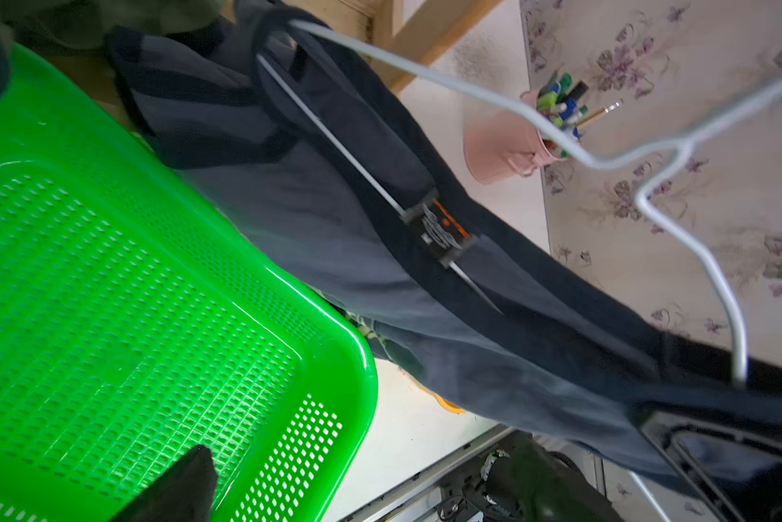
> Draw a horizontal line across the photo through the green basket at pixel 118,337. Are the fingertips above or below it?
In the photo, the fingertips are below the green basket at pixel 118,337.
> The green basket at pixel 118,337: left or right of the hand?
Left, I think.
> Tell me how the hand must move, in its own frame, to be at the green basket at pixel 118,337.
It's 0.212 meters left, 0.076 meters down and 0.160 meters forward.
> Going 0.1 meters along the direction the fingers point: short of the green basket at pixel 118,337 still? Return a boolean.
True
